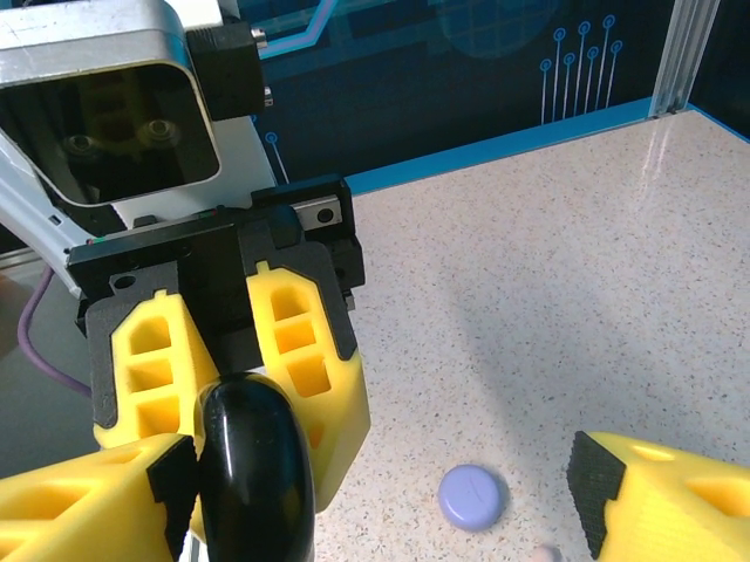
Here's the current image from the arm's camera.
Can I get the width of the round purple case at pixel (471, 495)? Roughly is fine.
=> about 50 millimetres
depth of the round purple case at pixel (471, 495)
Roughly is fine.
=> about 354 millimetres
